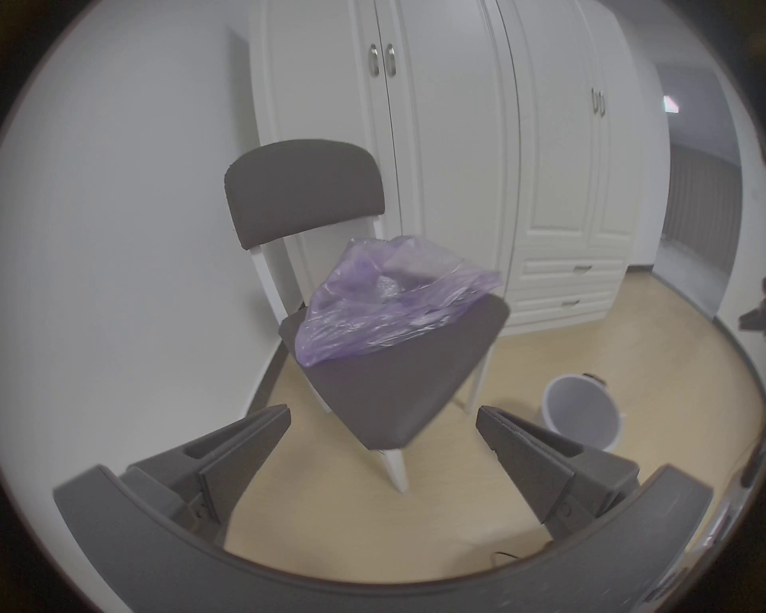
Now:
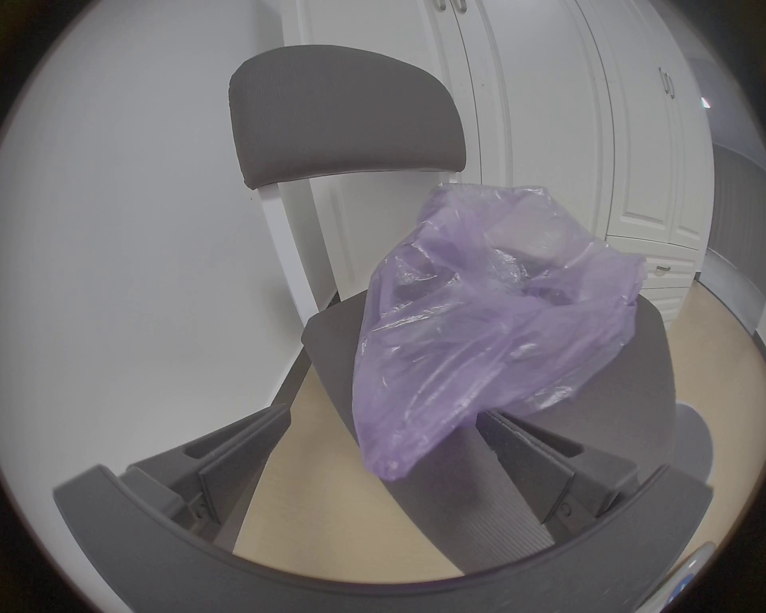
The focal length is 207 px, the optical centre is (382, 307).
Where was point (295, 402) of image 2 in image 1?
[276, 386]
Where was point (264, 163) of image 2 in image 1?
[253, 236]
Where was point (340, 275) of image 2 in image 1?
[304, 289]
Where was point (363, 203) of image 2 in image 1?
[318, 236]
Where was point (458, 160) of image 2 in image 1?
[378, 209]
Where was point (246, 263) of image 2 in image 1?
[233, 280]
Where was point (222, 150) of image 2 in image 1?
[210, 193]
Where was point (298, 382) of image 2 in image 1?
[276, 372]
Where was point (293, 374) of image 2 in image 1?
[272, 365]
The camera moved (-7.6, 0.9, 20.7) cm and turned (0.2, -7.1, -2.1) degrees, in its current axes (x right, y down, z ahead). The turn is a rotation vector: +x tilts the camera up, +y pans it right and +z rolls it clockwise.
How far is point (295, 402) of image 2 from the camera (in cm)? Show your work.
In image 1: (276, 386)
Lens distortion: too large to triangulate
Estimated depth ≈ 65.2 cm
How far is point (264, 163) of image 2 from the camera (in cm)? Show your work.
In image 1: (253, 236)
Lens distortion: too large to triangulate
Estimated depth ≈ 17.5 cm
